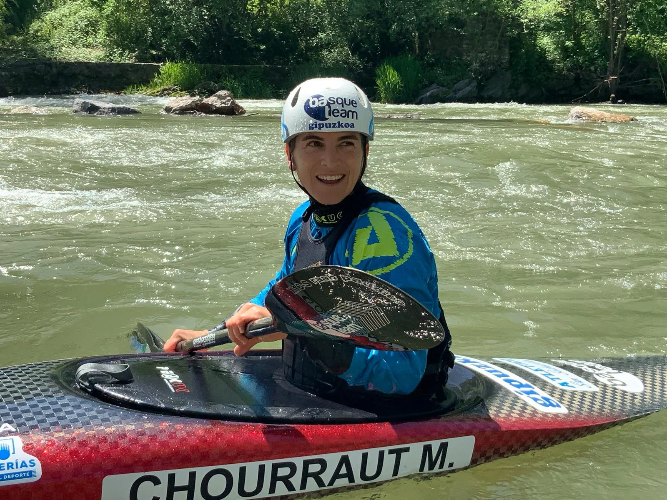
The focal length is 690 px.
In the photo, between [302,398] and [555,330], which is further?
[555,330]

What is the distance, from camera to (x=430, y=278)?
7.06ft

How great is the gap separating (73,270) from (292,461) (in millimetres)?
3283

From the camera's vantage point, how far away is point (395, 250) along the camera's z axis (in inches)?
78.7

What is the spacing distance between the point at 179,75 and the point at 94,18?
26.8ft

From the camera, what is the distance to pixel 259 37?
25375 millimetres

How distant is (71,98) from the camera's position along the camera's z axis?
62.4 feet

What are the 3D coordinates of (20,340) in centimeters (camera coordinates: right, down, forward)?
(-170, 49, 375)

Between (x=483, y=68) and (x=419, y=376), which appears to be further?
(x=483, y=68)

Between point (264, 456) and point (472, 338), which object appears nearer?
point (264, 456)

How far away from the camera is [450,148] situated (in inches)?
392

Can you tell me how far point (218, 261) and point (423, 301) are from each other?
10.7 feet

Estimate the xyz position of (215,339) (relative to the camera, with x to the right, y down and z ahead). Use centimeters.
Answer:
(-40, 31, 236)

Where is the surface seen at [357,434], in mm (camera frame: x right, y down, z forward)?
(74, 566, 2119)

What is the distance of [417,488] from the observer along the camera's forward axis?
2.33m

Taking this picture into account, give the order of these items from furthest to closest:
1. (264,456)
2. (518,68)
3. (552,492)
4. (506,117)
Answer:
1. (518,68)
2. (506,117)
3. (552,492)
4. (264,456)

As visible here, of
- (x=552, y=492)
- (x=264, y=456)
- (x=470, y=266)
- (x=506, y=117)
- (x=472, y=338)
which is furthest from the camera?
(x=506, y=117)

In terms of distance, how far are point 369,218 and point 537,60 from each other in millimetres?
22634

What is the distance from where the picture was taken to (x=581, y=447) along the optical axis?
269 centimetres

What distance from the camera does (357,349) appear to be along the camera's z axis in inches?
84.1

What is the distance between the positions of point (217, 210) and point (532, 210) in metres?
3.02

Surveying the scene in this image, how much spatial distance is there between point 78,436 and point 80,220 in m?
4.55

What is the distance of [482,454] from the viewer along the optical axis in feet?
7.66
